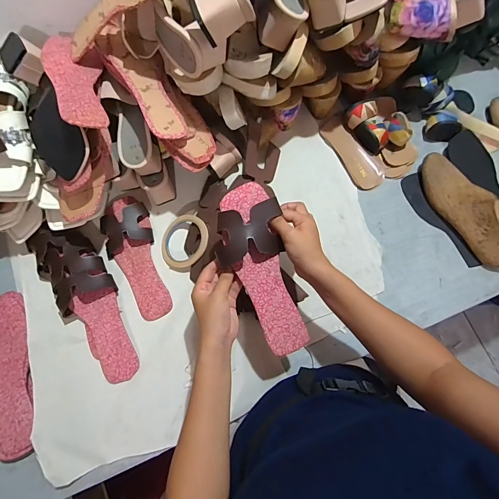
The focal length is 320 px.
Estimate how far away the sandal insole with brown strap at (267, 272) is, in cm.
44.7
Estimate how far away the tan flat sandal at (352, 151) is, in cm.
64.4
